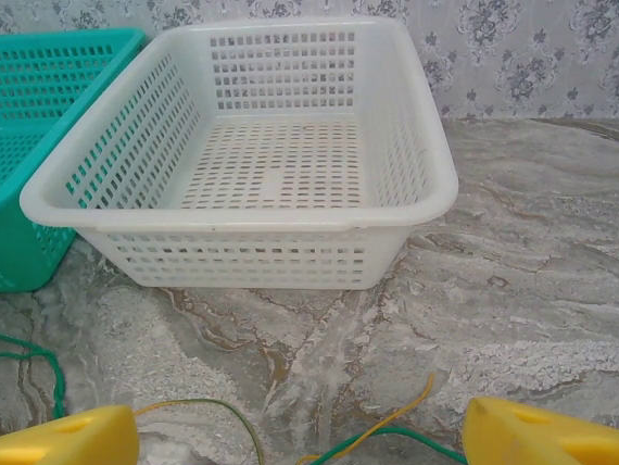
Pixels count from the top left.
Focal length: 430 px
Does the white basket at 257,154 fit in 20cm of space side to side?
no
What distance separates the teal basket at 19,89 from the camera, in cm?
51.9
